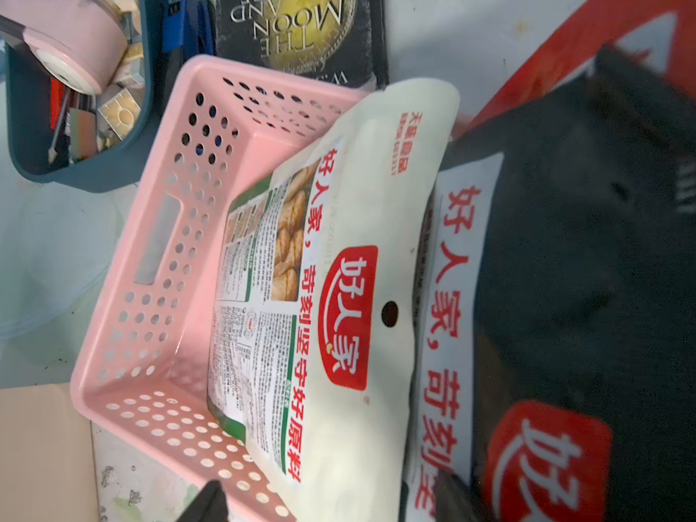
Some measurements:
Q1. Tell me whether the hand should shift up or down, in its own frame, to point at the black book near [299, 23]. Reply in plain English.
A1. For pointing at the black book near [299, 23], the required vertical shift in gripper coordinates is up.

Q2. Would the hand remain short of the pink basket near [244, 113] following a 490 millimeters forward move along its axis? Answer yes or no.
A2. No

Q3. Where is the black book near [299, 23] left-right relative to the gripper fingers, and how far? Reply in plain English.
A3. Measured left/right from the fingertips, the black book near [299, 23] sits 24 millimeters to the left.

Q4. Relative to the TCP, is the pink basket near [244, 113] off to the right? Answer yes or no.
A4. No

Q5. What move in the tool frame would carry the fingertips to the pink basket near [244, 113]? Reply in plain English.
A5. The TCP reaches the pink basket near [244, 113] after a tool-frame translation of 70 millimeters to the left, 82 millimeters up and 263 millimeters forward.

